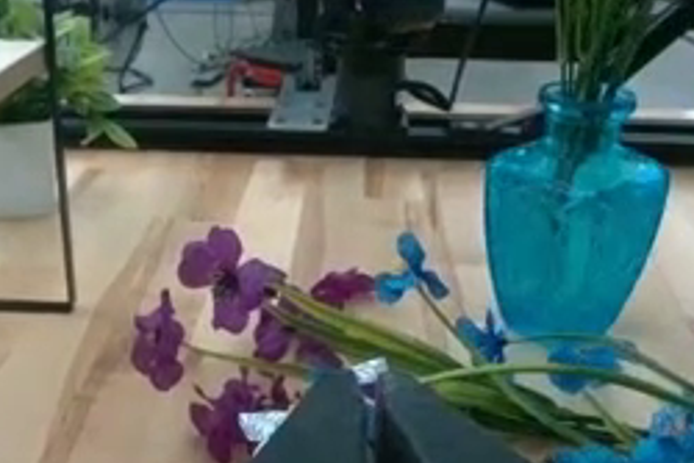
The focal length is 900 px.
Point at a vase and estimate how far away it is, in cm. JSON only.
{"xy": [573, 189], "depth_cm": 44.5}
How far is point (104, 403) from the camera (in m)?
0.45
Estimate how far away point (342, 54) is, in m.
0.76
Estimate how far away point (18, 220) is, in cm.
67.5
